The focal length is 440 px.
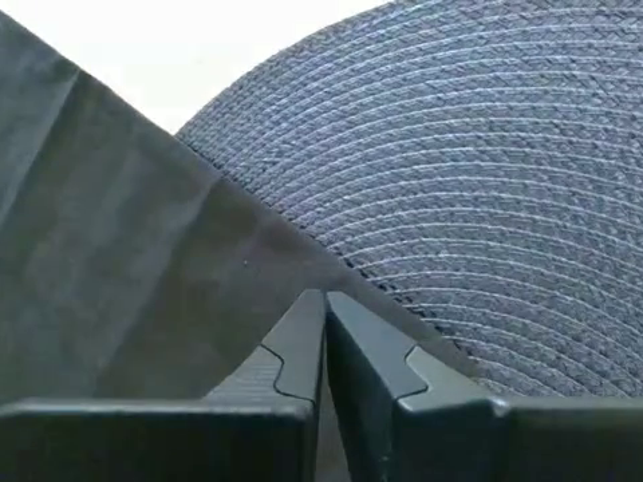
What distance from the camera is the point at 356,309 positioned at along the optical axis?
0.302ft

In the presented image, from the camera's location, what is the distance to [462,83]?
0.500 feet

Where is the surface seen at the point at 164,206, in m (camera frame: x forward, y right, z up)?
(0.200, -0.074, 0.016)

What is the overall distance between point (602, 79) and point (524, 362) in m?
0.09

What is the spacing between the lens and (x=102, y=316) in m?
0.21

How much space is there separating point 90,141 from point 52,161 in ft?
0.10

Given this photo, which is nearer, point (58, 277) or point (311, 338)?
point (311, 338)

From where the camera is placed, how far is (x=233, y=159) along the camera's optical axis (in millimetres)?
187

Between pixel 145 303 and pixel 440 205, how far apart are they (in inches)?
5.43

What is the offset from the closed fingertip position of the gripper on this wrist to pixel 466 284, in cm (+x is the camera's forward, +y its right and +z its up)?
(3.5, 4.4, 0.4)

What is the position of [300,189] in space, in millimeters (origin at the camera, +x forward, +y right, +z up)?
(172, -9, 20)

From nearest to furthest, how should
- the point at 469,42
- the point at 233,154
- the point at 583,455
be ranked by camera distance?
the point at 583,455, the point at 469,42, the point at 233,154

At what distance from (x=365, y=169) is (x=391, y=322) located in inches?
2.20

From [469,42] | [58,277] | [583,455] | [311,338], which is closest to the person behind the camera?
[583,455]

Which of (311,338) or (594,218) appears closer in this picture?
(311,338)

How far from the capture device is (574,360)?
130 millimetres

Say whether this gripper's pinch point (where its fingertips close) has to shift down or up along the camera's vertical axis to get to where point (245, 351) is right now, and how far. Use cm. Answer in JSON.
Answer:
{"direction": "down", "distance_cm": 2.6}

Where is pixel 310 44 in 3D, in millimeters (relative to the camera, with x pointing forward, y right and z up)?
(178, -5, 81)

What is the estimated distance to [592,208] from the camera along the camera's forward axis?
0.13m

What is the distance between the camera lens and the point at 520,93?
14.4 cm

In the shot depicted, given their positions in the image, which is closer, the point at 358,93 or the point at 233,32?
the point at 358,93

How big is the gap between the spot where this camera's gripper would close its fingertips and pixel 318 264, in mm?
57

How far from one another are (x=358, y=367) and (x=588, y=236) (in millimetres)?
96

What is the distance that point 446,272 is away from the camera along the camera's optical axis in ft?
0.48

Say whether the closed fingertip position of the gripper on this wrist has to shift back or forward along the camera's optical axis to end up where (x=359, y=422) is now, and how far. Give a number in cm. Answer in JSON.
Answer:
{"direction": "back", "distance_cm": 3.6}

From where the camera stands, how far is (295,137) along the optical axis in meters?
0.18

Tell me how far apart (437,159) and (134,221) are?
143 millimetres
